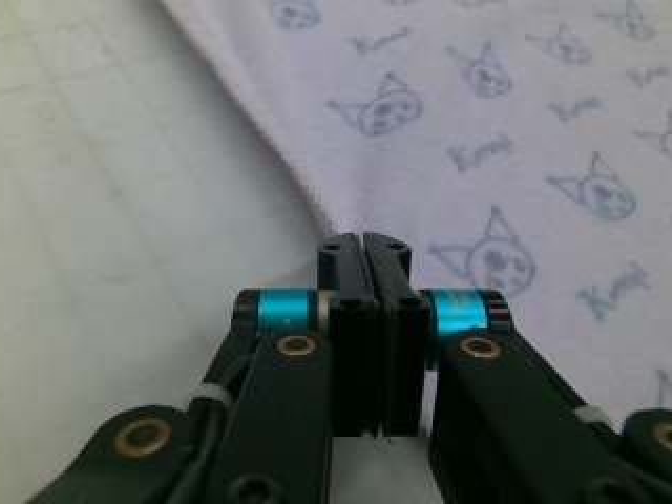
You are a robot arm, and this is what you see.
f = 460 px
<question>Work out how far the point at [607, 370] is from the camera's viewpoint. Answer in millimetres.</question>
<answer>109 mm</answer>
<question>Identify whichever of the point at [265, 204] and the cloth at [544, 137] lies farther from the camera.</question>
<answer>the cloth at [544, 137]</answer>
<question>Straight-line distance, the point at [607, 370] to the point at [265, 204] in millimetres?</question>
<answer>94 mm</answer>
